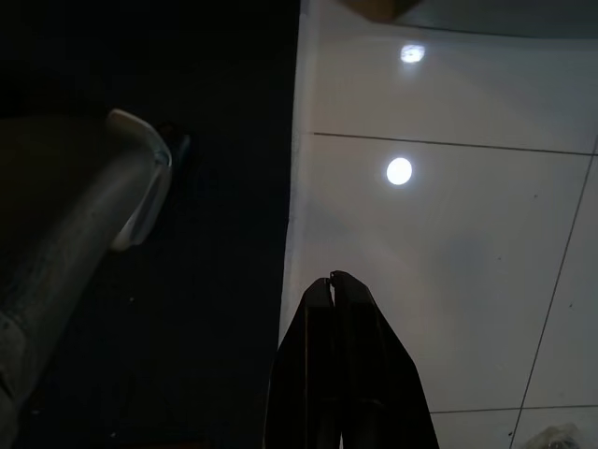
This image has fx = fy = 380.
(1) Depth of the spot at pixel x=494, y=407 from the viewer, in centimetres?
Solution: 85.2cm from the camera.
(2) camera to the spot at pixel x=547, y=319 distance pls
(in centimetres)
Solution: Roughly 80.4cm.
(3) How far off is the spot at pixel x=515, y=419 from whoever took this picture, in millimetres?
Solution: Roughly 859mm from the viewpoint.
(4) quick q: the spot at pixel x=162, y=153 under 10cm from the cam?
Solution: No.
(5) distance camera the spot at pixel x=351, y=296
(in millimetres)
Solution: 87mm from the camera.
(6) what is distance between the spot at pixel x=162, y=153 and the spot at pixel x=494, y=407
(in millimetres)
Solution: About 937mm, straight-line.
